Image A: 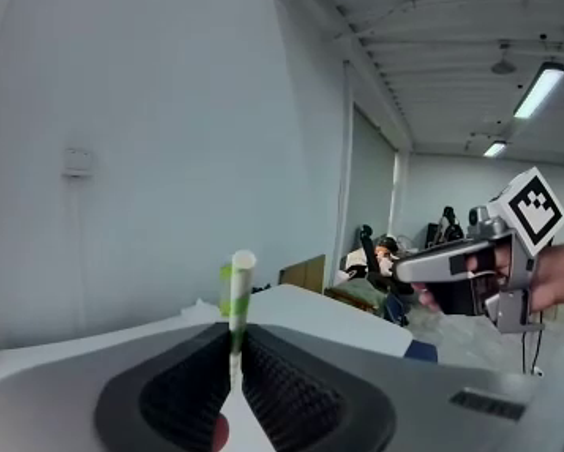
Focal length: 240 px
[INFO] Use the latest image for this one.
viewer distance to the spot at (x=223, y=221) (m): 1.0
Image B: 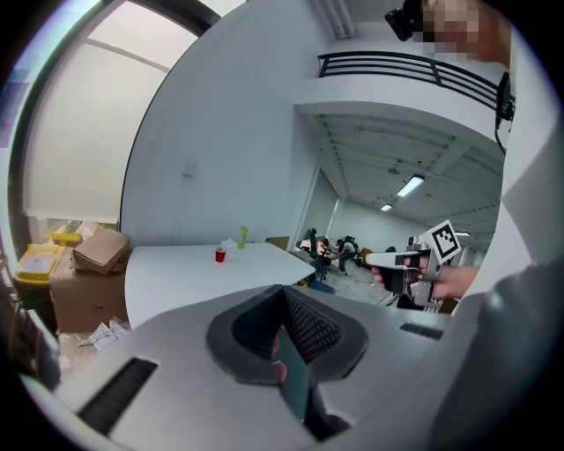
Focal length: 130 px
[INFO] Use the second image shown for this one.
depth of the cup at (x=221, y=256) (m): 0.7
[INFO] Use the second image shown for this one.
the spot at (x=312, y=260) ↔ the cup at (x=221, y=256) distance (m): 1.5
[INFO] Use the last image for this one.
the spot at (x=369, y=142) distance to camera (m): 1.7
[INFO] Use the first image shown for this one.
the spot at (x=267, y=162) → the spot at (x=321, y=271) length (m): 1.0
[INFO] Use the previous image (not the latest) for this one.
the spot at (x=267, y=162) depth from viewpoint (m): 1.2
